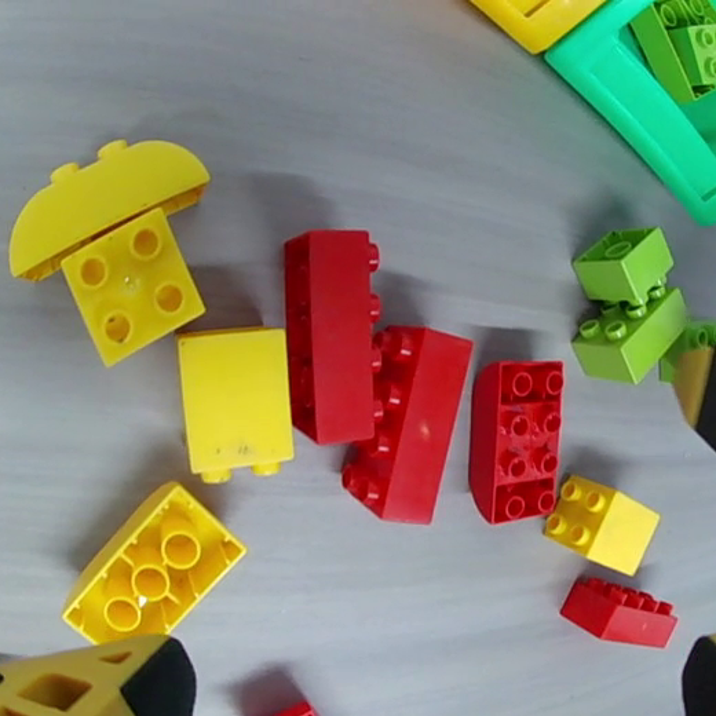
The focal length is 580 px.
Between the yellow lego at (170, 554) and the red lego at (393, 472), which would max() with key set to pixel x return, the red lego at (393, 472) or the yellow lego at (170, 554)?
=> The red lego.
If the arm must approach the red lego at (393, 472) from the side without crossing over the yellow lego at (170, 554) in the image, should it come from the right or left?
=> Right.
